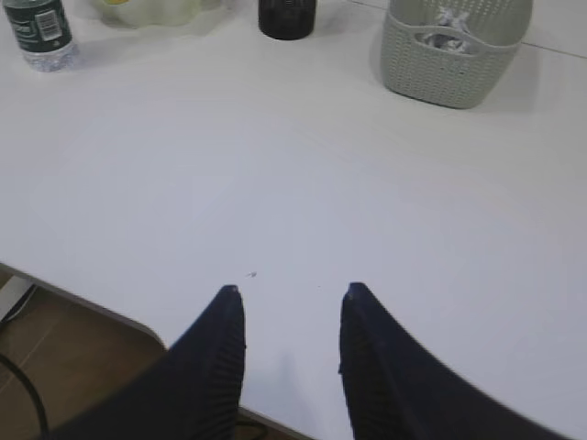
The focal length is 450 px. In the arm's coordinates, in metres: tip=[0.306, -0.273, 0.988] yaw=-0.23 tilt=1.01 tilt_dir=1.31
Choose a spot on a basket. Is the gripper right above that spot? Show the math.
Basket: pixel (448, 55)
Where the gripper would land: (268, 421)
Gap right in the image ≈ 0.183 m
Gap up in the image ≈ 0.344 m
Image right, in the arm's axes = (cos(yaw), sin(yaw)) = (cos(-0.23), sin(-0.23)) = (0.974, -0.228)
Image up, in the arm's axes = (-sin(yaw), cos(yaw)) = (0.228, 0.974)
Move = gap right × image right + gap up × image up = 0.183 × (0.974, -0.228) + 0.344 × (0.228, 0.974) = (0.257, 0.293) m
New position = tip + move = (0.306, -0.273) + (0.257, 0.293) = (0.563, 0.020) m
Distance to move = √(0.257² + 0.293²) = 0.390 m
Lined up (within 0.02 m)? 0.390 ≥ 0.02, so no
